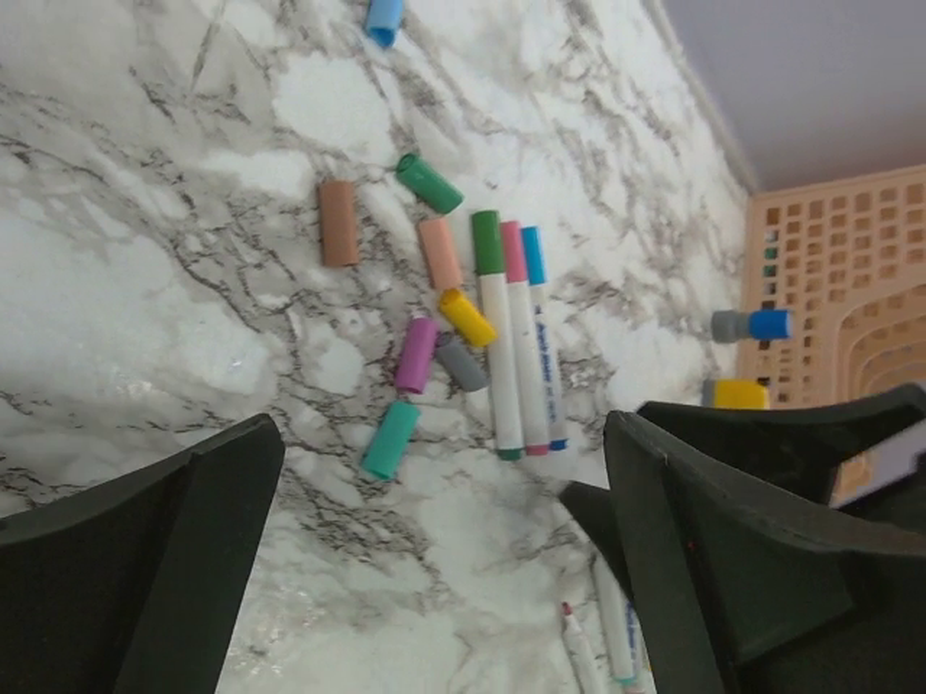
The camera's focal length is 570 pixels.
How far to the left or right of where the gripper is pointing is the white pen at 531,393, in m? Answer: Right by 0.041 m.
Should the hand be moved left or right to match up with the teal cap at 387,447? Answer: Left.
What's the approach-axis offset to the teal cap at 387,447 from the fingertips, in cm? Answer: About 3.2 cm.
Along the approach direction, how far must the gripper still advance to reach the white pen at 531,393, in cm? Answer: About 9.0 cm.
